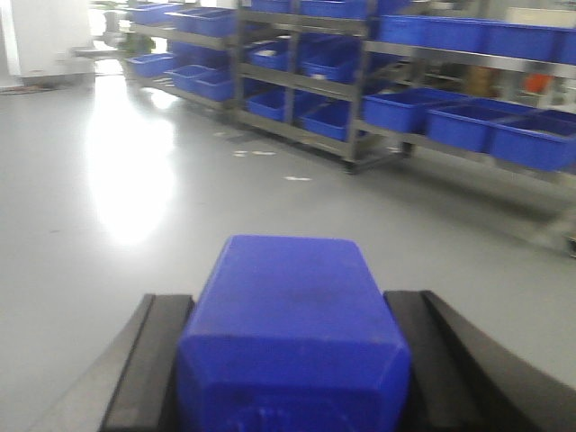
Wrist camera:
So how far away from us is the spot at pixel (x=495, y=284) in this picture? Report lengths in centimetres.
188.4 centimetres.
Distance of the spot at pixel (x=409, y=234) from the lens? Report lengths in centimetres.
223.6 centimetres.
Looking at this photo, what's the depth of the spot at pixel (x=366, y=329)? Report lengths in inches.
3.5 inches.
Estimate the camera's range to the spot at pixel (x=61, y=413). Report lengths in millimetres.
74 millimetres.
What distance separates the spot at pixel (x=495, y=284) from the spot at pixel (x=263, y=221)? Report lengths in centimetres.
110.2 centimetres.
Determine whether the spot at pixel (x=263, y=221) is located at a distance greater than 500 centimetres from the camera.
No.
